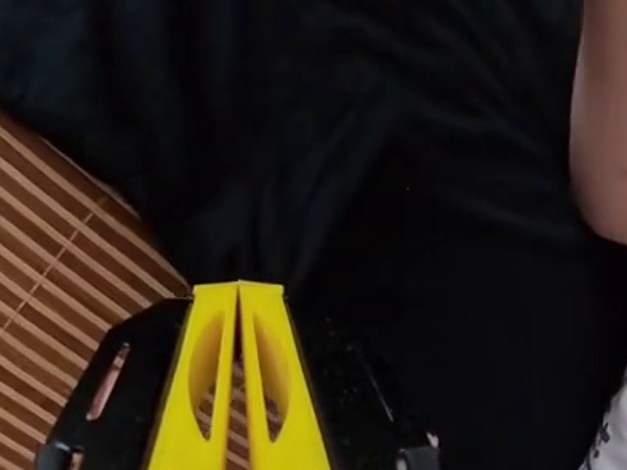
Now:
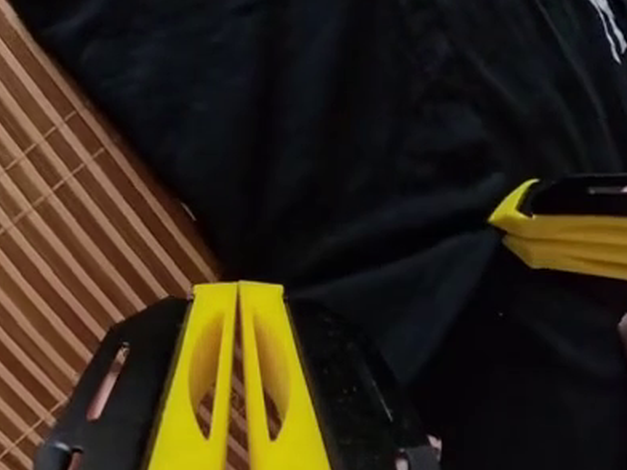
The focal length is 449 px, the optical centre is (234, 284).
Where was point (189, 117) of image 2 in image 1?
[38, 68]
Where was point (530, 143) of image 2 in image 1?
[404, 21]
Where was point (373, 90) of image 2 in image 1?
[213, 1]
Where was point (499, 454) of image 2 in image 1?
[457, 334]
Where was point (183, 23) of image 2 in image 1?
out of view
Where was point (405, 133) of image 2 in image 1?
[256, 32]
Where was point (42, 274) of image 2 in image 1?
out of view
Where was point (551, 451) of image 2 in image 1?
[519, 325]
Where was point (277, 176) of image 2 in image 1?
[131, 98]
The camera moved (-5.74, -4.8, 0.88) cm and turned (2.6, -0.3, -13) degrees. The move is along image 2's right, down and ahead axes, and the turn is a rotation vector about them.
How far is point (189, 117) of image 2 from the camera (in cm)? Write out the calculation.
Match in image 1: (38, 68)
Lens distortion: too large to triangulate
Estimated depth: about 22.2 cm
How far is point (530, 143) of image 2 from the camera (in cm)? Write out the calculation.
Match in image 1: (404, 21)
Lens distortion: too large to triangulate
Estimated depth: about 29.3 cm
